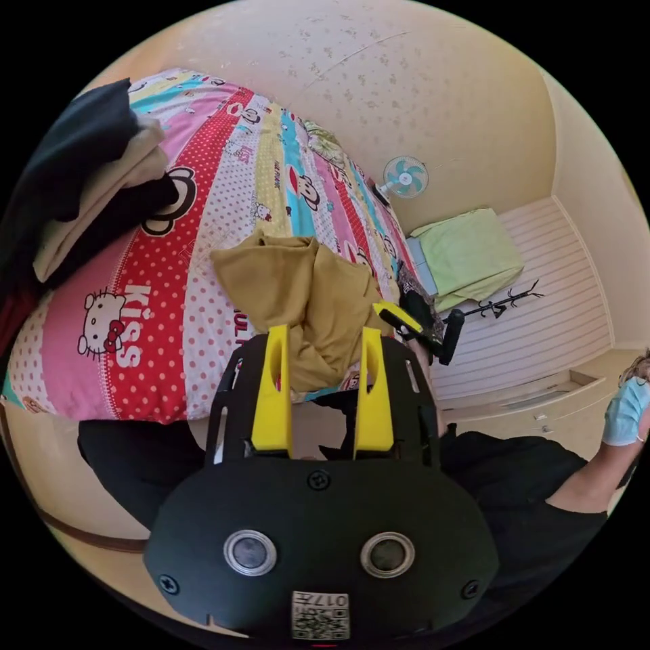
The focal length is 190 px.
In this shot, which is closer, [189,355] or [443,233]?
[189,355]

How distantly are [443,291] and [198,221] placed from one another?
2514 mm

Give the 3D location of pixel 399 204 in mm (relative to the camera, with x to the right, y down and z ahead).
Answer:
(828, -1477, 1847)

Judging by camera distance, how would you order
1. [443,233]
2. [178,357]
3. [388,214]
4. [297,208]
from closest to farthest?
[178,357]
[297,208]
[388,214]
[443,233]

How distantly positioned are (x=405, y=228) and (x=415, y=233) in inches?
6.40

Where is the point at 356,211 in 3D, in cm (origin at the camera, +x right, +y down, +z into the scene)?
(15.6, -65.7, 92.0)

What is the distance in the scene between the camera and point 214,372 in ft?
0.925

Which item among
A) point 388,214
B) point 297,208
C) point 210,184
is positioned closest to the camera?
point 210,184

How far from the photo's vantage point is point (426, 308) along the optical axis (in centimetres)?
104.7

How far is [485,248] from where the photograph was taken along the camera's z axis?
1802 millimetres

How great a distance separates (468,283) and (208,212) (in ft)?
8.576

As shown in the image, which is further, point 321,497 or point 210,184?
point 210,184

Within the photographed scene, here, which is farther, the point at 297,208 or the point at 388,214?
the point at 388,214

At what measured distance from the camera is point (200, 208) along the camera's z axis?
0.314 m

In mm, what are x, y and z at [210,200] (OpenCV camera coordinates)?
(-274, -305, 333)

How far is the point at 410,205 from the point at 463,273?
1051 millimetres

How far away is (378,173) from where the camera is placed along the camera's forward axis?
1.446 meters

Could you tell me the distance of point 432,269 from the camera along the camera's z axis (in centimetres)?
216.3

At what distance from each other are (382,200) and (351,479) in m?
1.911

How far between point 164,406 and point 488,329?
310.6 cm

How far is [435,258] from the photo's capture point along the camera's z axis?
7.032 ft

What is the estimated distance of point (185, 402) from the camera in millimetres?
245

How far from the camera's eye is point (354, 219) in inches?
34.06
